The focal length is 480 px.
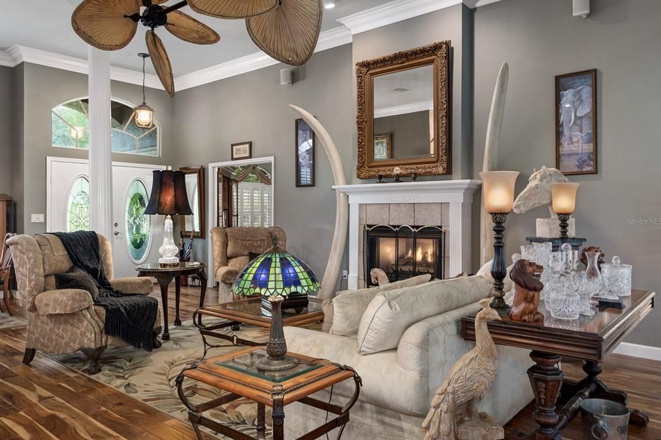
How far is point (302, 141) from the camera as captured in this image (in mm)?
6405

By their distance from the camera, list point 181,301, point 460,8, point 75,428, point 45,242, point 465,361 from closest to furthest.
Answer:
point 465,361 → point 75,428 → point 45,242 → point 460,8 → point 181,301

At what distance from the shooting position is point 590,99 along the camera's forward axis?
13.7 ft

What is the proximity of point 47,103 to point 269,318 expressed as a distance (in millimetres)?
5580

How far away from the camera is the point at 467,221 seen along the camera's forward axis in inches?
189

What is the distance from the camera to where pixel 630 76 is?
400 cm

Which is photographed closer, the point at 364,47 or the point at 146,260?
the point at 364,47

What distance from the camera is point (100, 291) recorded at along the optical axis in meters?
3.98

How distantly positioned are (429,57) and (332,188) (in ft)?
5.91

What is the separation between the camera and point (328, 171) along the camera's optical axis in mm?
6150

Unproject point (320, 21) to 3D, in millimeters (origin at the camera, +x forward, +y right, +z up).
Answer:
(2253, -47, 924)

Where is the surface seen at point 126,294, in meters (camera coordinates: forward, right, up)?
(4.06, -1.71, -0.63)

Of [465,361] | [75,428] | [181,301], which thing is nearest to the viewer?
[465,361]

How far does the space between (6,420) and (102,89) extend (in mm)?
3556

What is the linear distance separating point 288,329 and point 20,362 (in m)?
2.57

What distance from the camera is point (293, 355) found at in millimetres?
2086

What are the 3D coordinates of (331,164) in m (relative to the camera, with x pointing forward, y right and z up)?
(5.76, 0.01, 0.66)

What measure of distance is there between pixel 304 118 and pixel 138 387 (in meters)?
3.60

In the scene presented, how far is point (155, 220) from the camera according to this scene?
26.3ft

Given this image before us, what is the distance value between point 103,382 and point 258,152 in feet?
13.9

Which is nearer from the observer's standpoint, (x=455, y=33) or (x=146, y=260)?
(x=455, y=33)

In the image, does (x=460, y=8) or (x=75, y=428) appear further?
(x=460, y=8)

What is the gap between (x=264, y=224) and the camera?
850 cm
